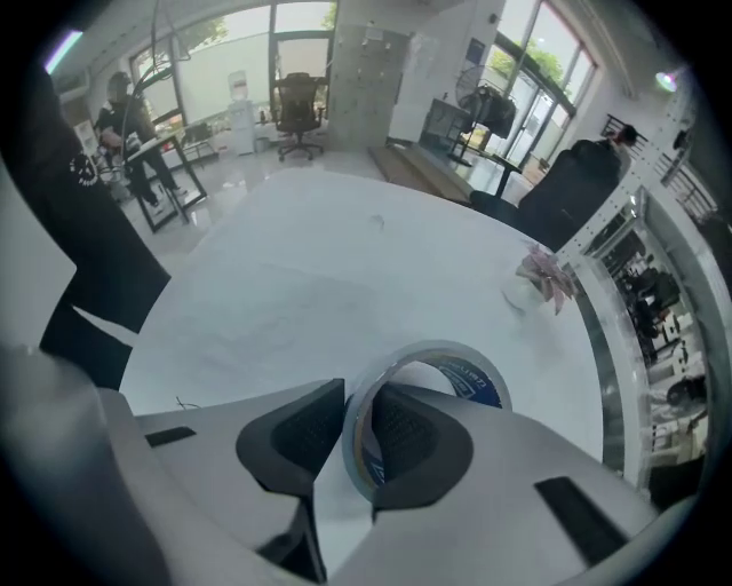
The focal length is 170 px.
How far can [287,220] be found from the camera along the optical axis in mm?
200

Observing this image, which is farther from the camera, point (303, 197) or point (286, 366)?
point (303, 197)

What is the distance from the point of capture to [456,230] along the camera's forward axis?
23.6 centimetres

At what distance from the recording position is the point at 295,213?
0.682 feet

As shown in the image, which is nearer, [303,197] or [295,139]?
[303,197]

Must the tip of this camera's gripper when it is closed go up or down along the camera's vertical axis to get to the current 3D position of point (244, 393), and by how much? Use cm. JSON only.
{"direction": "down", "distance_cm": 2.1}

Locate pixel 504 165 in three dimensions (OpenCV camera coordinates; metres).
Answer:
(0.844, -0.789, 0.731)

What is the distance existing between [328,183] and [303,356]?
0.266m

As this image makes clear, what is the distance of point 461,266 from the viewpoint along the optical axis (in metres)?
0.199

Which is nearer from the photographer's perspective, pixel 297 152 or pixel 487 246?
pixel 487 246

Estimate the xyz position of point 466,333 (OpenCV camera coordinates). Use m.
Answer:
(0.099, 0.037, 0.155)

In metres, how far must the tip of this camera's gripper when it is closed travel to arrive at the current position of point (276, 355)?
0.066

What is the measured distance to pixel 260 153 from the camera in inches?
78.23

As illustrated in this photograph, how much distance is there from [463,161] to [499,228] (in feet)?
8.831

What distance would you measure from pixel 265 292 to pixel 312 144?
2.828 m

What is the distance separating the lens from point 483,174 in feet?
6.503

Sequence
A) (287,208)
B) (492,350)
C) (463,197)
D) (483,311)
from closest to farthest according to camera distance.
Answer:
(492,350), (483,311), (287,208), (463,197)

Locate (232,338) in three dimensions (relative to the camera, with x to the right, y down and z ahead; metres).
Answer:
(-0.112, 0.036, 0.124)

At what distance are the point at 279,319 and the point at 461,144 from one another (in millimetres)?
3919

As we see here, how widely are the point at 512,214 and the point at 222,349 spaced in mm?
1364

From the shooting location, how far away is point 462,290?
0.593ft

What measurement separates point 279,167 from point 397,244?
7.873ft

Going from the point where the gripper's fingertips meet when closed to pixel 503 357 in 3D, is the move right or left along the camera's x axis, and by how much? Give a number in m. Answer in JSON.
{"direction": "right", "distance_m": 0.150}

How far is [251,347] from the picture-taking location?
0.405 ft

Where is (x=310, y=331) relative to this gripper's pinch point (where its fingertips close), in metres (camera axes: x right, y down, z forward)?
(-0.038, -0.024, 0.032)

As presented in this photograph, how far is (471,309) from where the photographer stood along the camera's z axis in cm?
17.0

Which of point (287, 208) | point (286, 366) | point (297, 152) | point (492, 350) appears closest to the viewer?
point (286, 366)
